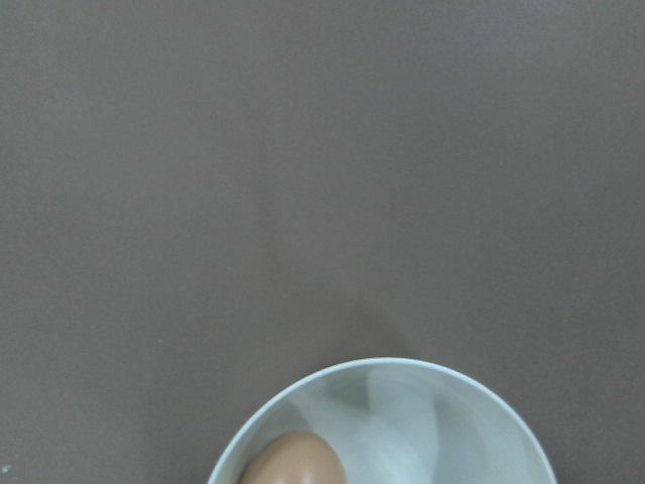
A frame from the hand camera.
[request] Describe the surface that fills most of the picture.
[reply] a plain, smooth grey-brown surface
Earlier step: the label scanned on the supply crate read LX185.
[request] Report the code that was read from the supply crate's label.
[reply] LX185
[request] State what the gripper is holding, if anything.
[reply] nothing visible; no gripper is in view
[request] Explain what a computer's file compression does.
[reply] It encodes data so that a file takes up less storage space.
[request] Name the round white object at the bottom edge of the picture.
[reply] a white bowl
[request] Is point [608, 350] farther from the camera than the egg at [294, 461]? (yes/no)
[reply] Yes
